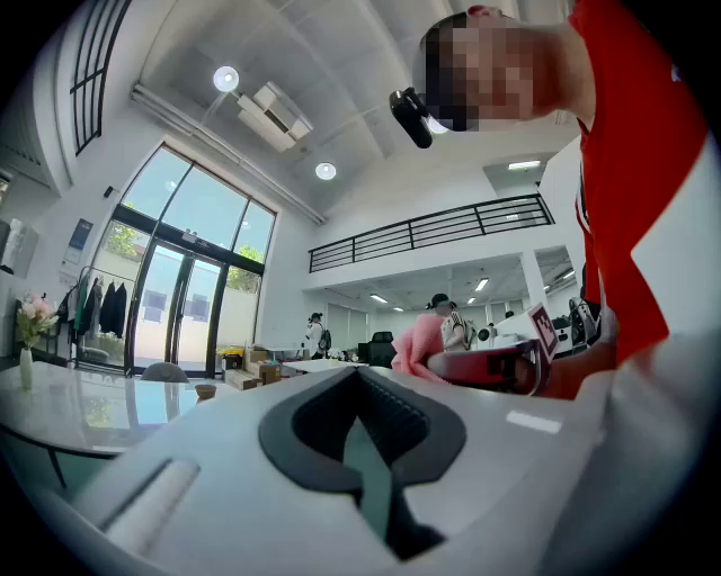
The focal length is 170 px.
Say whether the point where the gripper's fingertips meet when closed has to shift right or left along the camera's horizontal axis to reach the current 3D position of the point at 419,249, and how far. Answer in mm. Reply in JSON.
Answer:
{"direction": "right", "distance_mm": 1382}

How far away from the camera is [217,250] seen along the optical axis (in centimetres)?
310.9

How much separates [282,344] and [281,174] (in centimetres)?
500.5

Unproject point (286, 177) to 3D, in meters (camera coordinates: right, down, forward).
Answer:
(-2.226, -3.446, 4.679)

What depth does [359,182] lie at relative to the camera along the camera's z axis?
5314mm

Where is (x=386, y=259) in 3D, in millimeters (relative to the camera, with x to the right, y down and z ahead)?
(714, -591, 3899)

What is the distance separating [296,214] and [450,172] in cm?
480.3

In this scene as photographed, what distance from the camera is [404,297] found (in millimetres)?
6515

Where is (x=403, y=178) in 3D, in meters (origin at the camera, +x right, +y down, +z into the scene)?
(1.430, -3.210, 4.527)

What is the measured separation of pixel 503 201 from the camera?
3.000 metres

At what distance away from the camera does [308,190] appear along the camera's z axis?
218.80 inches

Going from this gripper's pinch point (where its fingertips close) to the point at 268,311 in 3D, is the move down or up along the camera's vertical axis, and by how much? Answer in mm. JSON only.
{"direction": "down", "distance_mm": 609}

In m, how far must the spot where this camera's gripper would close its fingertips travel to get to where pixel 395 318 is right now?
8.564

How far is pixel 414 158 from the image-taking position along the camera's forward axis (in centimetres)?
450.7

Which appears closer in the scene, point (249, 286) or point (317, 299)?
point (249, 286)

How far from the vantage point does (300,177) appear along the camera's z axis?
5041 mm

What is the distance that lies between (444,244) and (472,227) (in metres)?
0.862

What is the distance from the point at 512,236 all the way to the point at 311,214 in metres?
5.600

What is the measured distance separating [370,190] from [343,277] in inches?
118.18

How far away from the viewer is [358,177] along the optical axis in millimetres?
5397

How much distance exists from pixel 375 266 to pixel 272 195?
142.83 inches

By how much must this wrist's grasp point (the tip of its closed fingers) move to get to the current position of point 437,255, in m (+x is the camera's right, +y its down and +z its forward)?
(1.689, -0.652, 3.208)

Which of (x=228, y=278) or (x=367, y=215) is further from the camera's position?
(x=367, y=215)

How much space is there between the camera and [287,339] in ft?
14.028
